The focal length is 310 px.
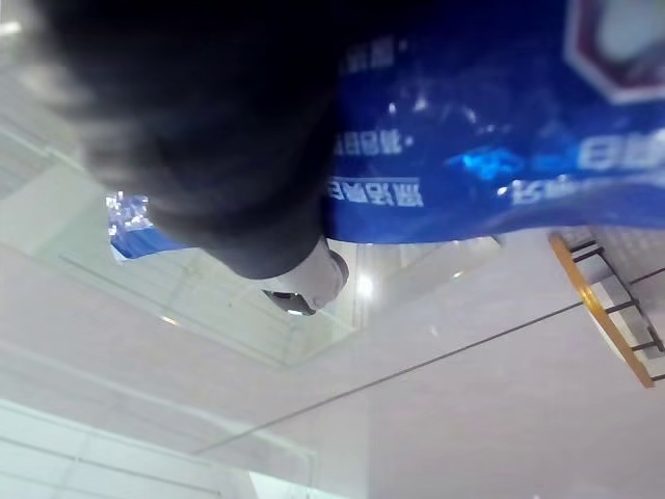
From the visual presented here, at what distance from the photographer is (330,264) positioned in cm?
9.3

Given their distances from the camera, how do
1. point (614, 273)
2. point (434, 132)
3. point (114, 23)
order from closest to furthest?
point (114, 23)
point (434, 132)
point (614, 273)

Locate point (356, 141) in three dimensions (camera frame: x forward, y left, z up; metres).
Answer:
(0.062, -0.007, 0.024)

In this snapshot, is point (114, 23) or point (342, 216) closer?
point (114, 23)

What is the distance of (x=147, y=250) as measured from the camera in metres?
0.112

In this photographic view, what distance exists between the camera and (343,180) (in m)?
0.068

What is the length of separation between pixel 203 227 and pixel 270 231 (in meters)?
0.013

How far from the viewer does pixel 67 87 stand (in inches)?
1.68

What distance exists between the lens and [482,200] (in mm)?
61

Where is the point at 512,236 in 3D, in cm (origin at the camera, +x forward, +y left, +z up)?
(44.7, -27.0, 3.5)

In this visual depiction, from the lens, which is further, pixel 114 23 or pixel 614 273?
pixel 614 273

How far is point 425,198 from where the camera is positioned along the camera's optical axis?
6.4 cm

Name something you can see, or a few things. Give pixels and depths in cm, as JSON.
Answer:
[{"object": "tube", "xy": [488, 135], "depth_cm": 5.4}]

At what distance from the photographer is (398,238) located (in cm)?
7.6

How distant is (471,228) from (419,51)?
3.4 cm

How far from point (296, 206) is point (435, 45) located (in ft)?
0.119

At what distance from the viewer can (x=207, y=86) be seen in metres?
0.044
